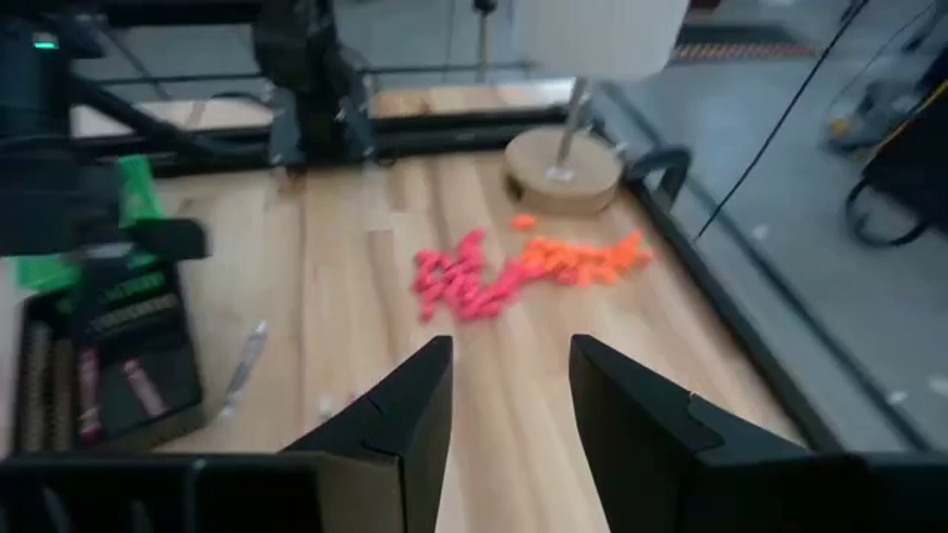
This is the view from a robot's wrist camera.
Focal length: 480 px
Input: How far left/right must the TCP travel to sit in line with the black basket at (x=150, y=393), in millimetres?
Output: 266 mm left
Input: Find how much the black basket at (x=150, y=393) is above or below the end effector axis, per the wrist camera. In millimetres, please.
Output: 170 mm down
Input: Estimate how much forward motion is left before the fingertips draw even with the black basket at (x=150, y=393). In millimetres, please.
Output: approximately 226 mm
